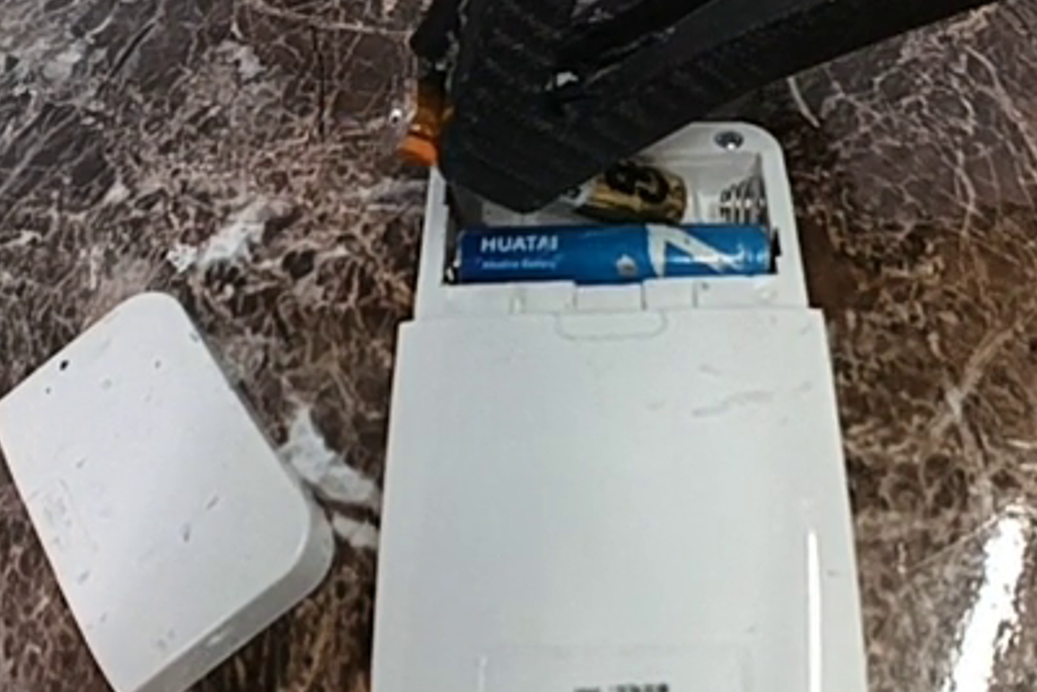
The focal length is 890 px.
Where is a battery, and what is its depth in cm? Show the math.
Position in the image: (540, 252)
Edges: (459, 258), (770, 250)
Apparent size = √((770 - 459)² + (258 - 250)²) = 311 px
Physical size ≈ 4.1 cm
Depth = focal length · physical size / apparent size = 890 · 4.1 / 311 = 11.7 cm
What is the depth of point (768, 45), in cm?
9.5
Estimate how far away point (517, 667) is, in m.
0.091
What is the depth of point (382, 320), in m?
0.131
